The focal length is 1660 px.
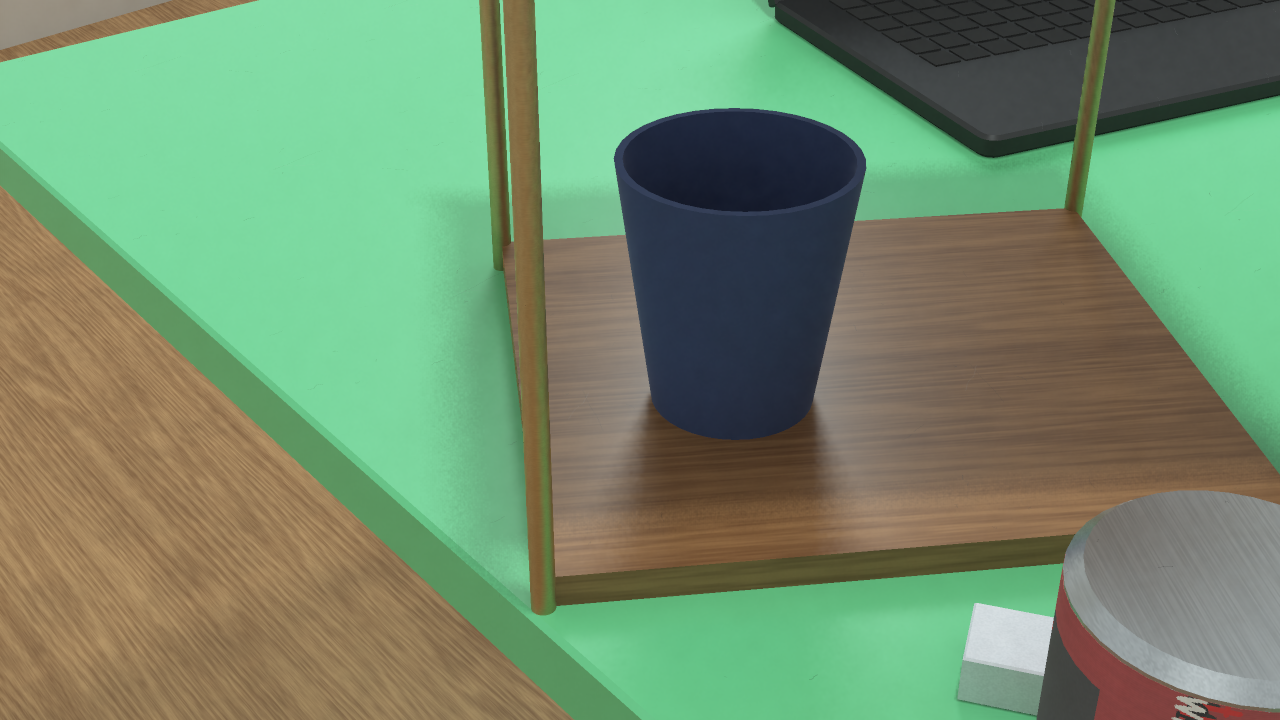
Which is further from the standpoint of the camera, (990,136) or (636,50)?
(636,50)

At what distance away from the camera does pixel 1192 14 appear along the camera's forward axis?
37.24 inches

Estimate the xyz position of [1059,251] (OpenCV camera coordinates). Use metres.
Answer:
(0.179, -0.046, 0.707)

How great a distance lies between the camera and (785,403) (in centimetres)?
58.4

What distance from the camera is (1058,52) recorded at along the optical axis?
2.951ft

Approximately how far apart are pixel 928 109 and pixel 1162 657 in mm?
533

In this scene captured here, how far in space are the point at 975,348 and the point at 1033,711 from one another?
0.188 meters

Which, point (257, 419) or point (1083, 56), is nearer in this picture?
point (257, 419)

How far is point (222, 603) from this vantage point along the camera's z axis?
1.705 meters

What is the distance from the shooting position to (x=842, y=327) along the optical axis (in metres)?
0.654

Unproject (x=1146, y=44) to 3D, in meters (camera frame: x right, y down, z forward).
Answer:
(0.277, -0.173, 0.909)

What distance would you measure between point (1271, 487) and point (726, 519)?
7.34 inches

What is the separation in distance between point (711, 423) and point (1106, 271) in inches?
8.22

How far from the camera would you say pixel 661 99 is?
0.876m

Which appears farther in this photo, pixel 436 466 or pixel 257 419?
pixel 257 419

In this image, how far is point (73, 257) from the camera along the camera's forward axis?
233.6 cm

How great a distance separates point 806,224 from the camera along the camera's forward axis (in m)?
0.535
